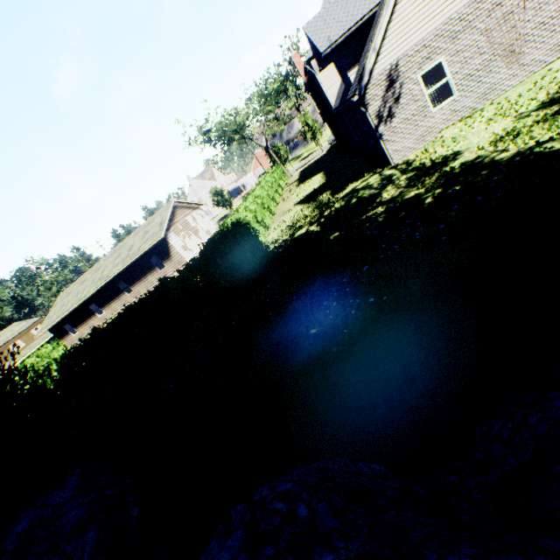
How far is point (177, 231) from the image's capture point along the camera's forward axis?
27859 millimetres

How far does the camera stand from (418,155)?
11.2 meters

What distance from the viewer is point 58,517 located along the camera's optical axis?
2.72 metres

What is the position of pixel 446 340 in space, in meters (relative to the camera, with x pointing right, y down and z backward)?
(2.55, 0.93, -4.28)

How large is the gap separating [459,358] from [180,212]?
3067 centimetres

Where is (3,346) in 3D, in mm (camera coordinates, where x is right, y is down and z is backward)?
(-52933, 12835, -53688)

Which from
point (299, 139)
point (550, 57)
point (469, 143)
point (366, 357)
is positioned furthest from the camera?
point (299, 139)

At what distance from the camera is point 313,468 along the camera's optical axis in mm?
2729

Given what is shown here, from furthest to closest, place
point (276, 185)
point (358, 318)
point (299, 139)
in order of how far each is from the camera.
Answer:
point (299, 139) → point (276, 185) → point (358, 318)

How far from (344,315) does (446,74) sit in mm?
11203

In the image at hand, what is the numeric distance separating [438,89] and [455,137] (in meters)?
3.11

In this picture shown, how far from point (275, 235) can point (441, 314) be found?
13084 mm

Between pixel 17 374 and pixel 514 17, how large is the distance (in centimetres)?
1815

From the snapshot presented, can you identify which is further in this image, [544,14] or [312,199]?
[312,199]

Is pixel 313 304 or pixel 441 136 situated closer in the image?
pixel 313 304

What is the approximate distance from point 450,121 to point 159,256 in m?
24.4

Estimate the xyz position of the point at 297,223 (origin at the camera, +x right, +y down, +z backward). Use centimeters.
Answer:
(99, -312, -1550)

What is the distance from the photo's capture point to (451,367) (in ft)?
12.9

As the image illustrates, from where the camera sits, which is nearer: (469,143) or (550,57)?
(469,143)

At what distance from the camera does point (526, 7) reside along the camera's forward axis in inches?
391

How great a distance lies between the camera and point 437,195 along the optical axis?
26.7 feet

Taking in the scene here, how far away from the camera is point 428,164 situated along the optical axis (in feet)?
33.5

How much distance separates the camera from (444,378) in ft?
12.6
